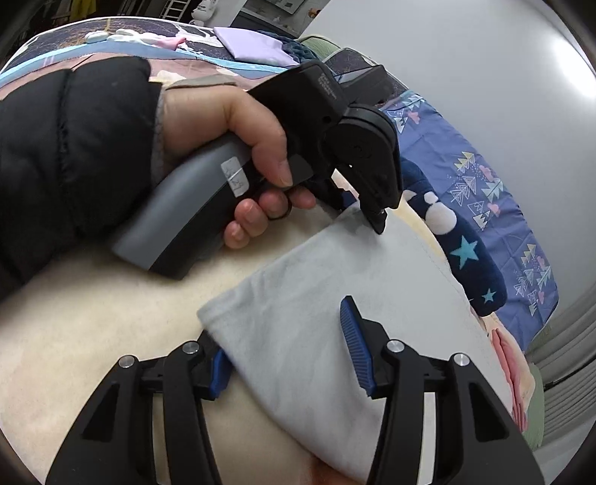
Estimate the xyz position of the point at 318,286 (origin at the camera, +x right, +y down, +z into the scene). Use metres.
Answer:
(0.012, 0.025, 0.132)

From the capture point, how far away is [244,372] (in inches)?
3.22

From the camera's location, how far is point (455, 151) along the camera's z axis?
0.86 m

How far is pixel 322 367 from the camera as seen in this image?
0.10 m

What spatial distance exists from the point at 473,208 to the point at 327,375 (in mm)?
1116

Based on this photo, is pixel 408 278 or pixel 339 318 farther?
pixel 408 278

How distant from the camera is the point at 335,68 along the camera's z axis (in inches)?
39.75

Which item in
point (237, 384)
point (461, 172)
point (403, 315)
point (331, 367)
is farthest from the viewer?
point (461, 172)

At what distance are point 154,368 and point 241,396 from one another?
0.127 feet

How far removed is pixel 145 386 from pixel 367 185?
6.38 inches

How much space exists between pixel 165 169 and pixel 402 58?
1.51 metres

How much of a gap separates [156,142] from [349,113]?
94mm

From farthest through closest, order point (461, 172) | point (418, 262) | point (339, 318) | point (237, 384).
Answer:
point (461, 172), point (418, 262), point (339, 318), point (237, 384)

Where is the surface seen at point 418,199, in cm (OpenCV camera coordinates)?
(23.1, -8.3, 39.7)

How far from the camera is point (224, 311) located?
0.306 ft

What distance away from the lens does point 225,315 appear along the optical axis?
3.64 inches

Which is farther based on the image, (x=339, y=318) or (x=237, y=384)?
(x=339, y=318)

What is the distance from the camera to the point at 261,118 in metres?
0.10

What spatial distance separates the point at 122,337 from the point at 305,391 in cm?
8.4

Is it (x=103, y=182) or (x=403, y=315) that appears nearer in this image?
(x=103, y=182)

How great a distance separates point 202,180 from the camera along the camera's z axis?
96 millimetres

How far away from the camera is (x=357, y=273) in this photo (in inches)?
6.20

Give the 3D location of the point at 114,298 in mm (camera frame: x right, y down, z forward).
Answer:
(-79, 24, 75)
